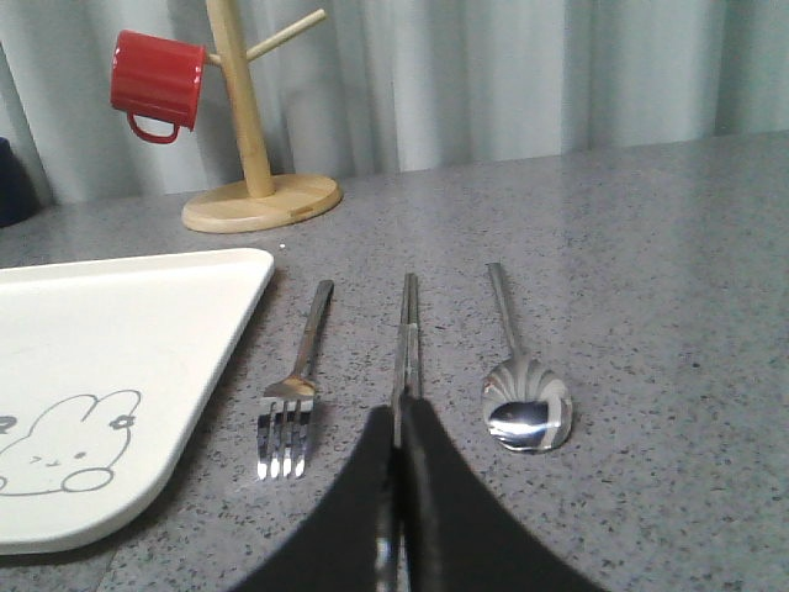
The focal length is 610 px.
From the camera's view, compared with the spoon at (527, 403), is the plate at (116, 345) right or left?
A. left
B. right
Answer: A
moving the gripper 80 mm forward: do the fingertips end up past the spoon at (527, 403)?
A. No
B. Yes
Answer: A
